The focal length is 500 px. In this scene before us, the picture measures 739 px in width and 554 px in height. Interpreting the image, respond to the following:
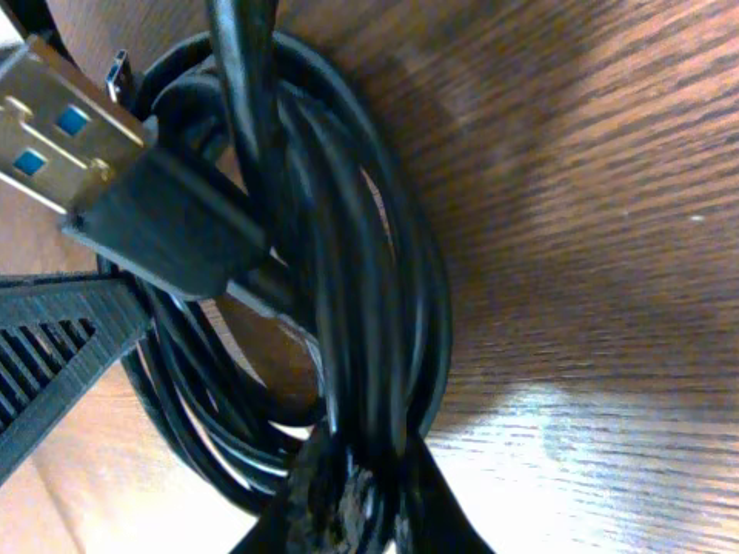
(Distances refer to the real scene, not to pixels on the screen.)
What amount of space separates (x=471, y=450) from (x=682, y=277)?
0.06m

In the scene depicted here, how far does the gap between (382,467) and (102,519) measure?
56.5cm

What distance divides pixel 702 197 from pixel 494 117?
32mm

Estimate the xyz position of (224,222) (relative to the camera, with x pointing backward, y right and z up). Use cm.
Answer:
(-8.7, -2.5, 0.9)

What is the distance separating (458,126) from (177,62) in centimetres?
8.0

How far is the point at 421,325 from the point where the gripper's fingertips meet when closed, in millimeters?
27

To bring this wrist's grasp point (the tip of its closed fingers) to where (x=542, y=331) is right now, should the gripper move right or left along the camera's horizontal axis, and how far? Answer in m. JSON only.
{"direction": "right", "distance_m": 0.029}

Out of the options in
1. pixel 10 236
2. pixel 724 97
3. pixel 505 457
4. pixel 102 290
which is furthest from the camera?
pixel 10 236

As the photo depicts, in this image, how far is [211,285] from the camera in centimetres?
9.1

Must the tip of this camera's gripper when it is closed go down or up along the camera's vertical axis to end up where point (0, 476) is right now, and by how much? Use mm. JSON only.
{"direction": "down", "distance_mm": 24}

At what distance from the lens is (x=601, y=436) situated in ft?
0.29

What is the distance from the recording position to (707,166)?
6.3 cm

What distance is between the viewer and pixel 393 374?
0.280 feet

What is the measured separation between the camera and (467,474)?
0.11 m

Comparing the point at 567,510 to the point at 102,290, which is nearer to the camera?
the point at 567,510

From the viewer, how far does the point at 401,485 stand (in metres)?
0.07

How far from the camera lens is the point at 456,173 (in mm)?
89

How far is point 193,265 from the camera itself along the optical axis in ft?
0.29

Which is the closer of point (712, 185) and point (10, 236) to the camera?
point (712, 185)

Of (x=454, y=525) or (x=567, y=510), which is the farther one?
(x=567, y=510)

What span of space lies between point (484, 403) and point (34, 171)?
0.09 m

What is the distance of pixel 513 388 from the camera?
0.316 feet

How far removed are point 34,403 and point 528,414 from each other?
0.459 feet

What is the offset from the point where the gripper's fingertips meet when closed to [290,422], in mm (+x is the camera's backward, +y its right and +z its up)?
(-53, -25, -8)

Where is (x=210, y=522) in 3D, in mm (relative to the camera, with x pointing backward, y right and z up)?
(-268, -85, -131)

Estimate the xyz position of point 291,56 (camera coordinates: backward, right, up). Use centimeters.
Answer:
(-9.8, -1.5, 4.4)

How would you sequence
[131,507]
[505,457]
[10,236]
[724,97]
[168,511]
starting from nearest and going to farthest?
[724,97], [505,457], [168,511], [10,236], [131,507]
